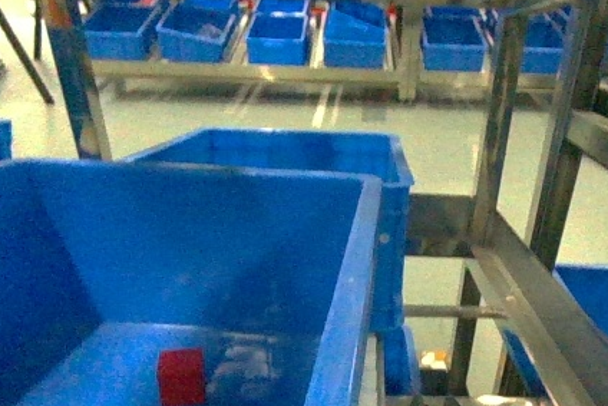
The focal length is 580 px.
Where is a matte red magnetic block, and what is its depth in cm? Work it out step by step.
Pixel: (182, 376)
Edges: (158, 380), (204, 376)
Span in the image = √((204 - 158)² + (380 - 376)²) = 46 px
True span ≈ 3.6 cm
Depth = focal length · true span / span in the image = 580 · 3.6 / 46 = 45.4 cm
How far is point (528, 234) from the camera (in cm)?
100.3
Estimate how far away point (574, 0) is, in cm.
75.2
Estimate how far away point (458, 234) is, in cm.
101.0
